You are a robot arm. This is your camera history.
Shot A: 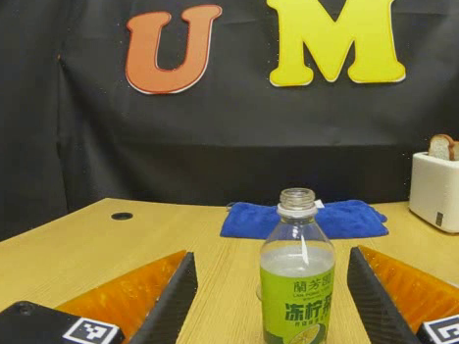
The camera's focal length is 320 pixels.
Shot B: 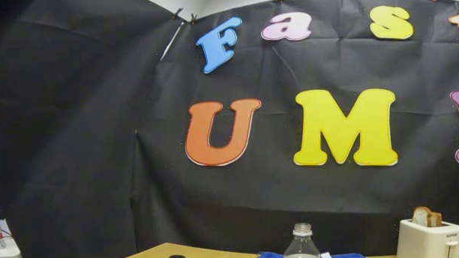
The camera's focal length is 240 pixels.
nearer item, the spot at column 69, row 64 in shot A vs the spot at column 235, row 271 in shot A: the spot at column 235, row 271 in shot A
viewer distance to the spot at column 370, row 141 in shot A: 26.5 inches
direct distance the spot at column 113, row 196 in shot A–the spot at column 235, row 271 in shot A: 21.7 inches
